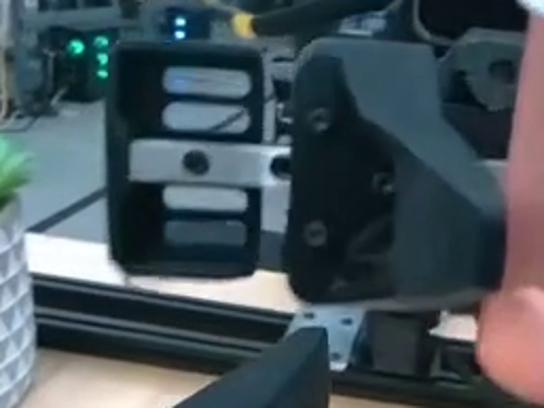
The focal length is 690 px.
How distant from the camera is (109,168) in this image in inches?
6.91

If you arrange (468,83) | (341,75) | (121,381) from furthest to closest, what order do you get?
(121,381), (468,83), (341,75)

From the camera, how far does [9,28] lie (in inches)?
170.76

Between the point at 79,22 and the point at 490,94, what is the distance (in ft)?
16.436

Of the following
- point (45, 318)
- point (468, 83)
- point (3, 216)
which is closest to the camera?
point (468, 83)

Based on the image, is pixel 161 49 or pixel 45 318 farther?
pixel 45 318

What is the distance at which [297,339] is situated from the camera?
103 mm

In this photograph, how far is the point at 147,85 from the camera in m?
0.174

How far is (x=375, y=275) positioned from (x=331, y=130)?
0.032 meters

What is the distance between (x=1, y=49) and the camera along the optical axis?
4.335 metres

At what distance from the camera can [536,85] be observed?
7.6 cm

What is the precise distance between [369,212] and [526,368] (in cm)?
6.5

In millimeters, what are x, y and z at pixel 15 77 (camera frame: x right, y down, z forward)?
(-1404, -714, 4375)

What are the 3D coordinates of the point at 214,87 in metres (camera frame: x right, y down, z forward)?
(-0.012, -0.028, 0.174)

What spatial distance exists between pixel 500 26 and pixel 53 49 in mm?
4724

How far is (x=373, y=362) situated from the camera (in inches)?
18.78

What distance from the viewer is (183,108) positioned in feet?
0.574

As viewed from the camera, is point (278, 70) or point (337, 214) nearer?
point (337, 214)

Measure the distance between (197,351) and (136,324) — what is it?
5.9cm

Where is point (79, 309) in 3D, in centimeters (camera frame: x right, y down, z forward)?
(-13.9, 8.0, 55.5)

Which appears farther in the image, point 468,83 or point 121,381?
point 121,381

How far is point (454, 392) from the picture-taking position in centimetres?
45.9
